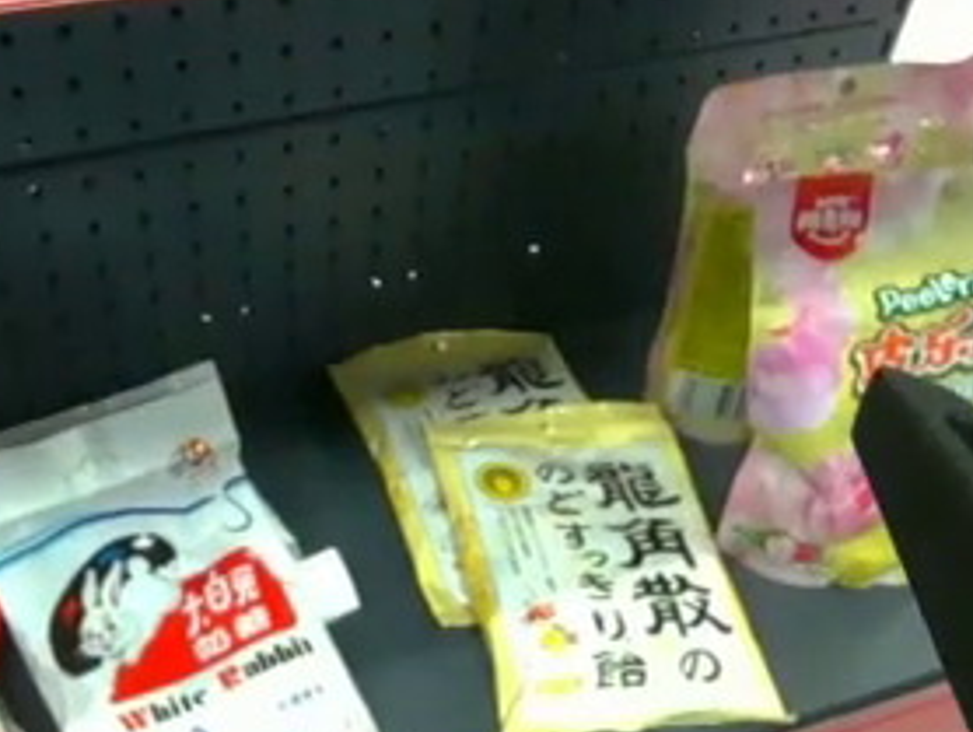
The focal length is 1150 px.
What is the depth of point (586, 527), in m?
0.564
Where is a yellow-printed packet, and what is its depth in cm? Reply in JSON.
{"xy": [624, 642], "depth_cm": 52.2}
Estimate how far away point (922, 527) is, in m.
0.118
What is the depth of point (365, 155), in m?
0.590
